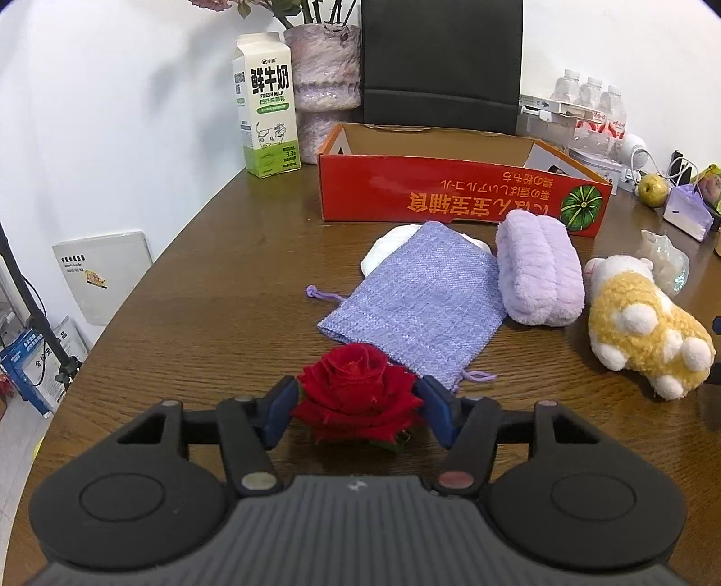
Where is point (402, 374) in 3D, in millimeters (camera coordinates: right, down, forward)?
(18, 31, 137)

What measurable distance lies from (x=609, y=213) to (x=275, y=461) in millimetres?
546

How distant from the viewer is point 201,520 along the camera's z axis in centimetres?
4.4

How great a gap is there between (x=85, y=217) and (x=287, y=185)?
2.294 feet

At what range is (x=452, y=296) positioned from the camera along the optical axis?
22.6cm

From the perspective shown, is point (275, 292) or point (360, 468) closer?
point (360, 468)

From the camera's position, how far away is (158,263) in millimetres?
288

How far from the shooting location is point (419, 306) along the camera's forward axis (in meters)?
0.215

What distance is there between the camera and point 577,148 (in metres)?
0.515

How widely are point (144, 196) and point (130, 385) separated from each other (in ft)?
2.233

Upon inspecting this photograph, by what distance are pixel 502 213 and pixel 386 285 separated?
17.8 centimetres

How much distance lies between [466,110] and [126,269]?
899 millimetres

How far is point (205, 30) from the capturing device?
1.457 ft

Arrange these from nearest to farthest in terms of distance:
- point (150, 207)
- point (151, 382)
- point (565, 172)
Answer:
point (151, 382)
point (565, 172)
point (150, 207)

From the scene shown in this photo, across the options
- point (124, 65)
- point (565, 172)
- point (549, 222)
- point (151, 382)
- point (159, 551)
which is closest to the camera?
point (159, 551)

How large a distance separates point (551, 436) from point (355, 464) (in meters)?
0.095

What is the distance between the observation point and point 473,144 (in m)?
0.475

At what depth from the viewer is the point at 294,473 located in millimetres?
137

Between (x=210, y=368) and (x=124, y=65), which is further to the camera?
(x=124, y=65)

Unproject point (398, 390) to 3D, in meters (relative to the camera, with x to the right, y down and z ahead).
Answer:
(0.016, 0.036, 0.131)

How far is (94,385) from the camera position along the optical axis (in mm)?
168

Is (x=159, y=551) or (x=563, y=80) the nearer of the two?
(x=159, y=551)

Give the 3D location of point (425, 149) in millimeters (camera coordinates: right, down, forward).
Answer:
(106, -238, 489)
